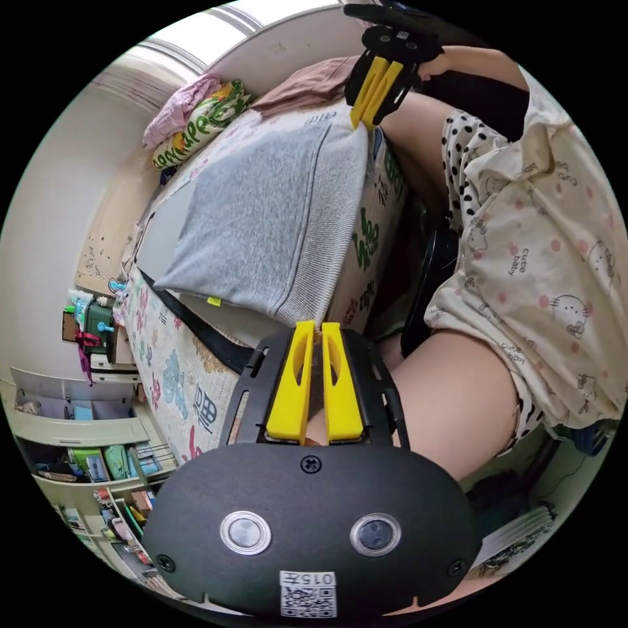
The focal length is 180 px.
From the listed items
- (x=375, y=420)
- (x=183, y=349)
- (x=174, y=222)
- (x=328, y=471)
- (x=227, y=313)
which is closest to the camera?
(x=328, y=471)

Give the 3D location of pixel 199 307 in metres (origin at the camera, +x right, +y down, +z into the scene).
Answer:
(-0.213, -0.022, 0.297)

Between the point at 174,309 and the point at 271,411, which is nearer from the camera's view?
the point at 271,411

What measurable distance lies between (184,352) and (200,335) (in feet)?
0.312

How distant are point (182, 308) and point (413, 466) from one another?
45.2 cm

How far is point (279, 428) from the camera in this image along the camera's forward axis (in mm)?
62

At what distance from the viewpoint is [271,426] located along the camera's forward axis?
6.2cm

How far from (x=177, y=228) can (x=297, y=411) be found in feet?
2.140

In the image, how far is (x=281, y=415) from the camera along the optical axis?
6.7 cm

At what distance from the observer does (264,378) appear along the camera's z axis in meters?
0.081

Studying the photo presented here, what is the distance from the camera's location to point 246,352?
0.760 ft

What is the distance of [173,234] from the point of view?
0.452 m

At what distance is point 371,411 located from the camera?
0.221ft

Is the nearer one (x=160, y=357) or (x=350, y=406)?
(x=350, y=406)

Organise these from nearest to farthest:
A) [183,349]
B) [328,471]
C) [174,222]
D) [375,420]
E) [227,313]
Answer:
[328,471] < [375,420] < [227,313] < [183,349] < [174,222]

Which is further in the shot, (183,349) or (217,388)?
(183,349)

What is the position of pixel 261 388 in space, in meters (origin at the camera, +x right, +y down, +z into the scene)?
(-0.024, 0.030, 0.077)

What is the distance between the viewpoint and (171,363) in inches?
14.50

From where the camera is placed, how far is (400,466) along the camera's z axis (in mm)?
43

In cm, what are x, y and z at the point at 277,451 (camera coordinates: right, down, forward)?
(-1.2, 4.1, 4.8)

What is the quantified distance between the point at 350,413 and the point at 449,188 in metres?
0.370

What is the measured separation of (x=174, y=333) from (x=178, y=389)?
0.135 m

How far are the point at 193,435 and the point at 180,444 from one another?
96 mm
